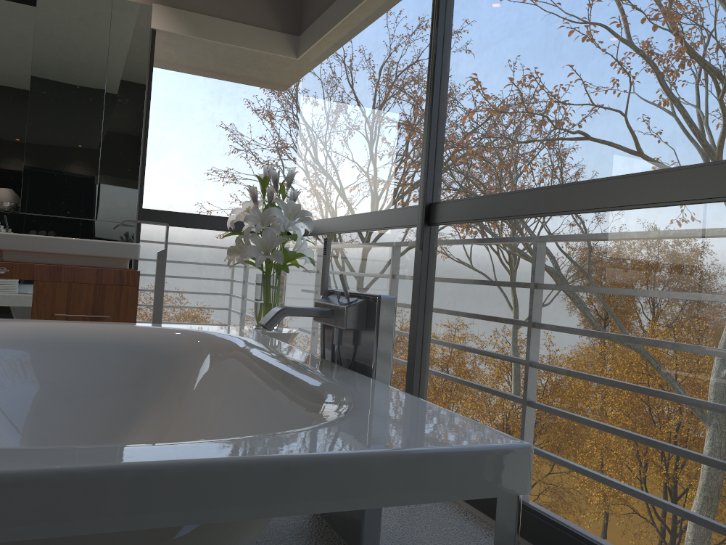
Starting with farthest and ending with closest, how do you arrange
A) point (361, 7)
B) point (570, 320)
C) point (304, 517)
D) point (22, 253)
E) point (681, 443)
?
point (681, 443) > point (361, 7) > point (22, 253) > point (570, 320) > point (304, 517)

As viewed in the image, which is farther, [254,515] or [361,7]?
[361,7]

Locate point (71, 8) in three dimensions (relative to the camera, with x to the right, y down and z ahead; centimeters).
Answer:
(-168, -152, 369)

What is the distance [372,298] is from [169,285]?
4.73 meters

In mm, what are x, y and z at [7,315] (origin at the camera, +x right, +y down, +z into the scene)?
(-1797, 216, 3246)

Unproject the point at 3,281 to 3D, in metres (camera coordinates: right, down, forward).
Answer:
(-1.81, 0.05, 3.24)

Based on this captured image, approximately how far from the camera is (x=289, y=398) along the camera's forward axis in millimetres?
1651

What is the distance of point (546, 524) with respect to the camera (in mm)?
1888

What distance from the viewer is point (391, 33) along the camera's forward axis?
5.03 meters

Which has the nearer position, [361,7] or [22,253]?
[22,253]

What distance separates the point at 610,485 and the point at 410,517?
2.39 meters

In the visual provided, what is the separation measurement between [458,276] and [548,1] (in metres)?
1.61

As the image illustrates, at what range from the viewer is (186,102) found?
256 inches

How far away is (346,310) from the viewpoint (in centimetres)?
181

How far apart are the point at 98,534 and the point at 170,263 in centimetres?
542

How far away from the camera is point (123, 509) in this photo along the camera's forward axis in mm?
813

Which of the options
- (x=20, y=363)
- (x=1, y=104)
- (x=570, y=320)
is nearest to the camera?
(x=20, y=363)

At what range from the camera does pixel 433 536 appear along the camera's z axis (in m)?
1.94

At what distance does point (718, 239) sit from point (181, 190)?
5041 mm

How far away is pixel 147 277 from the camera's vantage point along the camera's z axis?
617 centimetres

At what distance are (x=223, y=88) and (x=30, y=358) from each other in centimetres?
483

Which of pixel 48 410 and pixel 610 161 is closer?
pixel 48 410

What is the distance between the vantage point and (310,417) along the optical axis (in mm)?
1483
